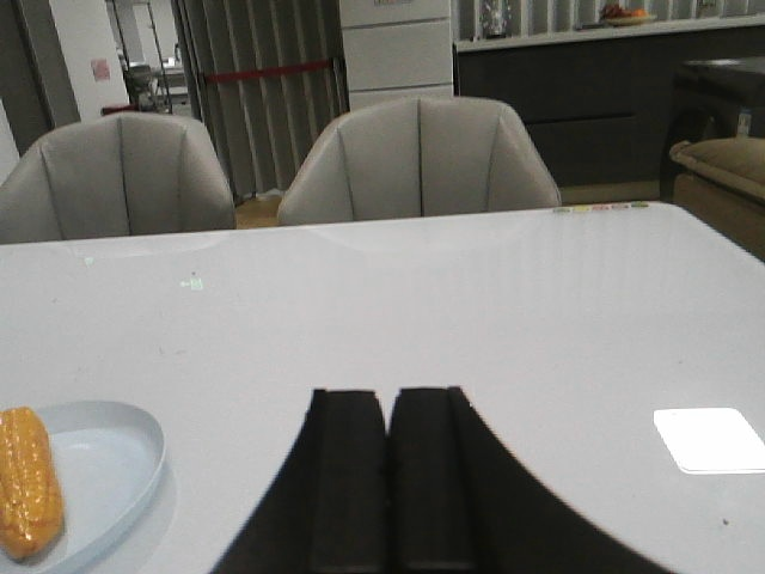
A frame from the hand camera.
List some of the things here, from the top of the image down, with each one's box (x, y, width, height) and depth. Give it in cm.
beige chair: [277, 97, 284, 128], 105.8 cm
beige chair: [0, 112, 235, 132], 121.2 cm
fruit plate: [0, 402, 165, 172], 42.6 cm
yellow corn: [0, 407, 63, 153], 34.5 cm
white square paper: [654, 408, 111, 66], 38.9 cm

